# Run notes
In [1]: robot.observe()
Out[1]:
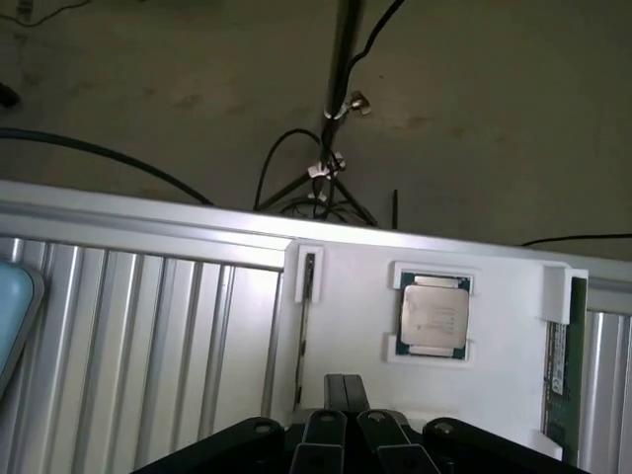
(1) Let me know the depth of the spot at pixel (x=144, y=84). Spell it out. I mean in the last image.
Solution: one hundred sixteen centimetres
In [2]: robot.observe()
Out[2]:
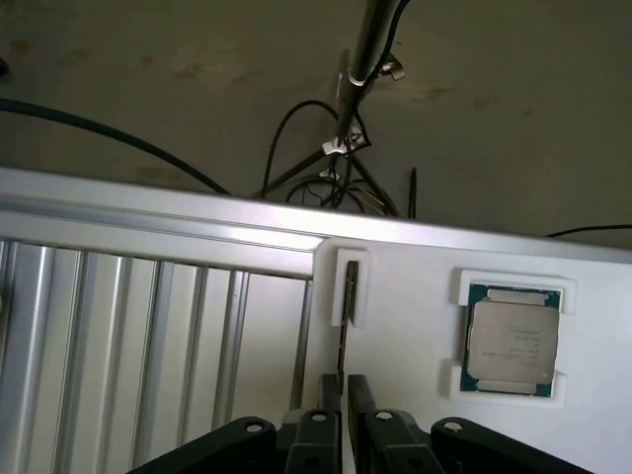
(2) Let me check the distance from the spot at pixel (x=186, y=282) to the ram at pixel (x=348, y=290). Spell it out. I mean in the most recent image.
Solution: nine centimetres
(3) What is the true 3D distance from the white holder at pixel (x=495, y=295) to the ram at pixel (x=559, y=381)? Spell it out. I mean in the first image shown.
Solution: seven centimetres
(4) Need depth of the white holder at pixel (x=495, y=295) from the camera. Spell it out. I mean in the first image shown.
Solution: twenty-six centimetres
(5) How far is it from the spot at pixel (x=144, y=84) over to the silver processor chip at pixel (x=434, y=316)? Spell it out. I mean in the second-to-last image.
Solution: one hundred twenty centimetres
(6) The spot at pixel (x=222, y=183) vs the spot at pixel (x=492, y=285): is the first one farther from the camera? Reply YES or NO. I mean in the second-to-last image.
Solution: YES
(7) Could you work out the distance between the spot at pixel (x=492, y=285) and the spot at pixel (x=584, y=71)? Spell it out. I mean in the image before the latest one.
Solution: one hundred thirty-three centimetres
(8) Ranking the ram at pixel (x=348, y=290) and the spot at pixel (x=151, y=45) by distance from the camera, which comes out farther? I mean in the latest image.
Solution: the spot at pixel (x=151, y=45)
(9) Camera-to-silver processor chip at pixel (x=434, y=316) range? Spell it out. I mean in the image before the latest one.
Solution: twenty-five centimetres
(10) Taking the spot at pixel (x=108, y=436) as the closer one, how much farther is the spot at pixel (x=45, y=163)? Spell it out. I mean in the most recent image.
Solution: eighty-five centimetres
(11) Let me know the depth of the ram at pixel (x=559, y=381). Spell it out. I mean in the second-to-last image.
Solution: twenty-five centimetres
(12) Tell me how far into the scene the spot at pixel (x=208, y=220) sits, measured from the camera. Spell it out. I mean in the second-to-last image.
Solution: twenty-seven centimetres
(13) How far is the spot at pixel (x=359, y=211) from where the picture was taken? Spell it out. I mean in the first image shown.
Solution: eighty-eight centimetres
